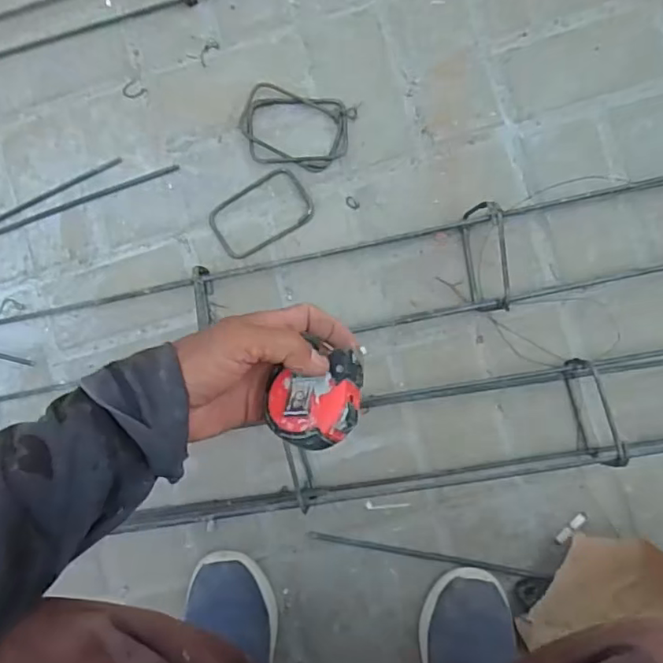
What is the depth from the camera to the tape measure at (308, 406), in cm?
40.8
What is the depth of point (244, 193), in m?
0.73
